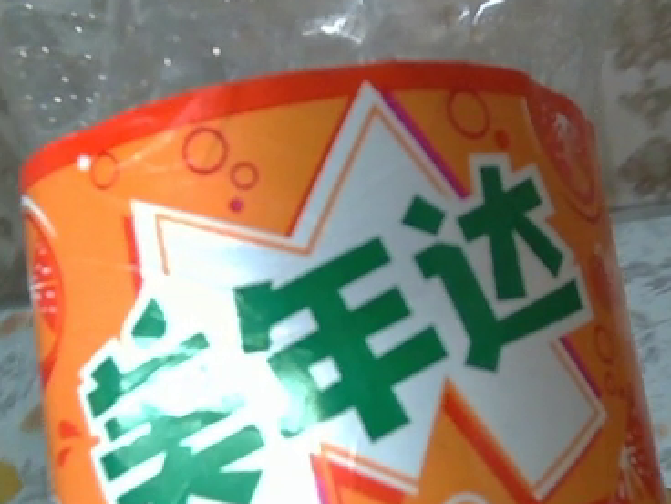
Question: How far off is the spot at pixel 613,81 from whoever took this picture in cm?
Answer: Approximately 54.9 centimetres.

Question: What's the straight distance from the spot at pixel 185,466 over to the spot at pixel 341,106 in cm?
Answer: The distance is about 2.9 centimetres.

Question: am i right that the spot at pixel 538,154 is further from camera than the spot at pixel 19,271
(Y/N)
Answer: N.

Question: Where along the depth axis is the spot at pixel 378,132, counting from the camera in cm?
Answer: It's roughly 5.5 centimetres from the lens.

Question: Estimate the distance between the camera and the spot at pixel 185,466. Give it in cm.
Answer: Around 5.3 centimetres.

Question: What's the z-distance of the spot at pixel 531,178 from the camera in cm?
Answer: Around 6.1 centimetres.

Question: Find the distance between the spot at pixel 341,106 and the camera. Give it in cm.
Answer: Maybe 5.5 centimetres.

